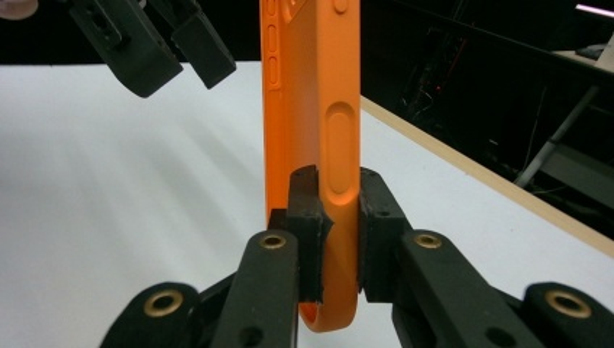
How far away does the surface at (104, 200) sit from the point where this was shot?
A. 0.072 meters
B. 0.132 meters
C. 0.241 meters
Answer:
C
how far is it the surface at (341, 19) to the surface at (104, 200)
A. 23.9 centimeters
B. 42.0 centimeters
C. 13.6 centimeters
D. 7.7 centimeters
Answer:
A
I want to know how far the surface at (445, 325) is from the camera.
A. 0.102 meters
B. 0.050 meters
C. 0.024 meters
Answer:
B
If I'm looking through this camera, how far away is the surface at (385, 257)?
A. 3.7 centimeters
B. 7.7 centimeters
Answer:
B
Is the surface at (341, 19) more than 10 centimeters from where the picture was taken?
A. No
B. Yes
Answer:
A
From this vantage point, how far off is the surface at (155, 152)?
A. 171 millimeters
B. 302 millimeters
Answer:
B
